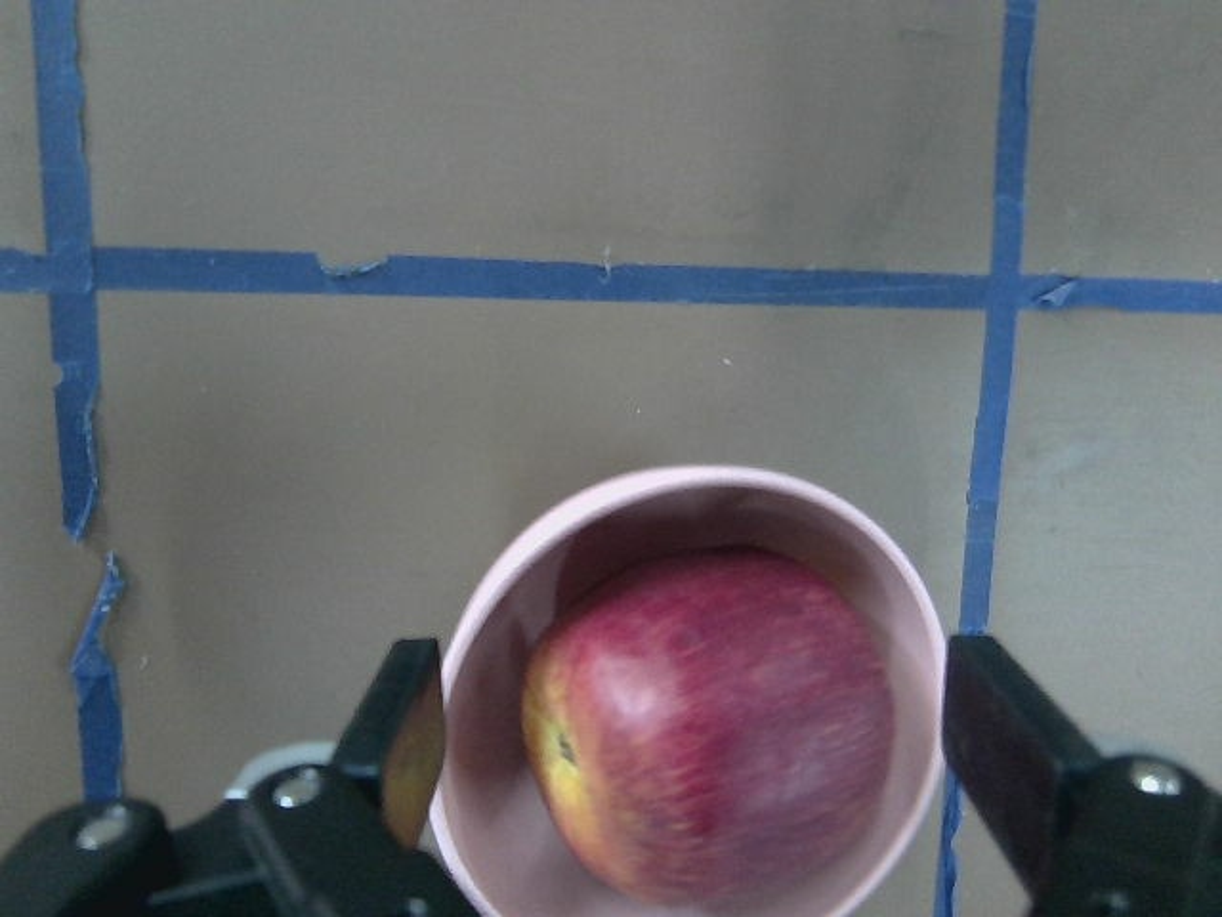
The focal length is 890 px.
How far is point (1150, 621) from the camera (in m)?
0.288
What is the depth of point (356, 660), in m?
0.232
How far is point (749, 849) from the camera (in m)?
0.182
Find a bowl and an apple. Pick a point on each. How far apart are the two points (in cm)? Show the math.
Bowl: at (503, 849), depth ≈ 19.9 cm
Apple: at (711, 715), depth ≈ 18.1 cm
Difference in the image plane ≈ 5.7 cm
Depth difference = 19.9 − 18.1 = 1.8 cm
Total distance = √(difference in the image plane² + depth difference²) = √(5.7² + 1.8²) = 6.0 cm
